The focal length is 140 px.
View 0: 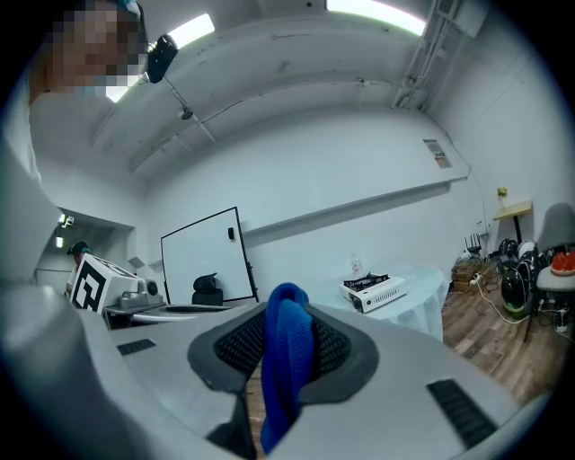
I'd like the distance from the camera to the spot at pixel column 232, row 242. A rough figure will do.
approx. 1.2 metres
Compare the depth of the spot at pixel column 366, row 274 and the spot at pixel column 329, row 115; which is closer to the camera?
the spot at pixel column 366, row 274
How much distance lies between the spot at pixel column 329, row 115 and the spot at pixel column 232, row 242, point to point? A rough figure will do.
approx. 2.1 metres
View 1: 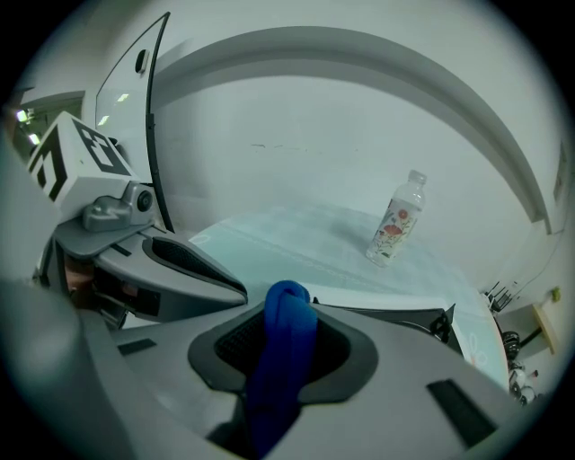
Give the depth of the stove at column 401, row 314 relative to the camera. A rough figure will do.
approx. 0.1 metres
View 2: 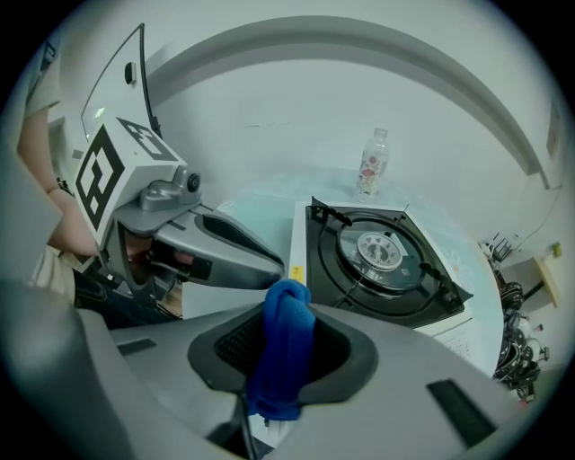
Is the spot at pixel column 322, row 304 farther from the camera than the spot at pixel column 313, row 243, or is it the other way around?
the spot at pixel column 313, row 243
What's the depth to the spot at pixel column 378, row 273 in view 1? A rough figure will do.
approx. 0.3 metres
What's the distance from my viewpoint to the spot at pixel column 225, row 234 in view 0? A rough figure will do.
approx. 1.2 metres
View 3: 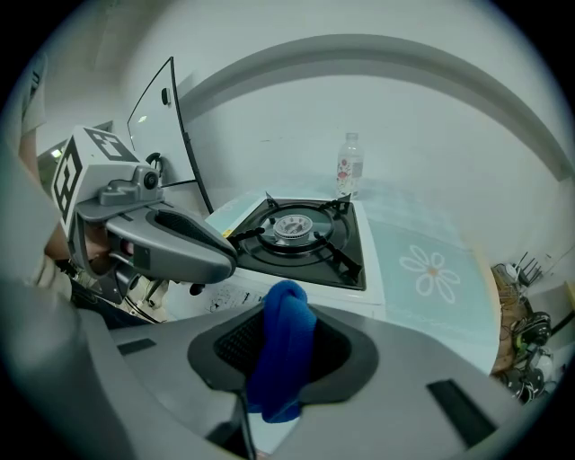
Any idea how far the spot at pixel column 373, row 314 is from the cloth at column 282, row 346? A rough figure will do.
approx. 0.1 metres
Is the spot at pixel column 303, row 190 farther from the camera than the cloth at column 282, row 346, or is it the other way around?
the spot at pixel column 303, row 190
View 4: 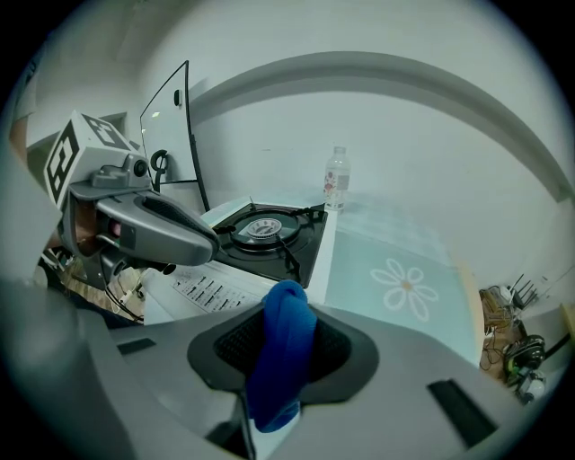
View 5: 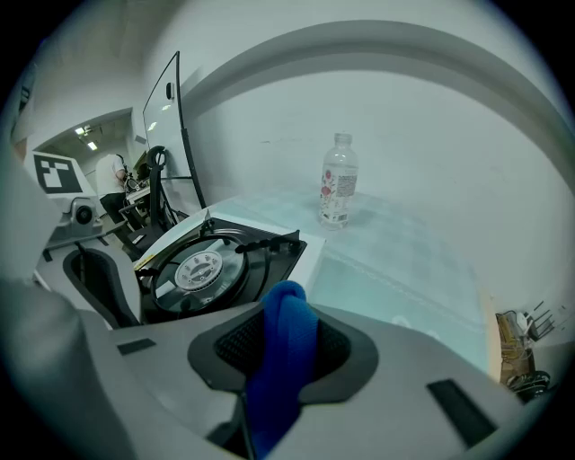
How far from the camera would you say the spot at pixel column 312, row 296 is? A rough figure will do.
approx. 0.2 metres
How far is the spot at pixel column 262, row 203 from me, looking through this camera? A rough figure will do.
approx. 0.5 metres
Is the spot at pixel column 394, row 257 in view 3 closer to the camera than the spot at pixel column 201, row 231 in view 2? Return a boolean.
false
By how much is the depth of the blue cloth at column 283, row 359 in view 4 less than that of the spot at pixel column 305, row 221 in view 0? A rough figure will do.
1.4 metres
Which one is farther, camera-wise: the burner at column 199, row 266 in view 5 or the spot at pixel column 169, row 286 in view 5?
the burner at column 199, row 266 in view 5
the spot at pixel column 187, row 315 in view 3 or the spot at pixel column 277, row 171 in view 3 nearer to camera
the spot at pixel column 187, row 315 in view 3
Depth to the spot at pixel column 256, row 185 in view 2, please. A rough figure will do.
approx. 0.6 metres
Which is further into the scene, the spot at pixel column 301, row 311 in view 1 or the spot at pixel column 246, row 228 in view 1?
the spot at pixel column 246, row 228 in view 1
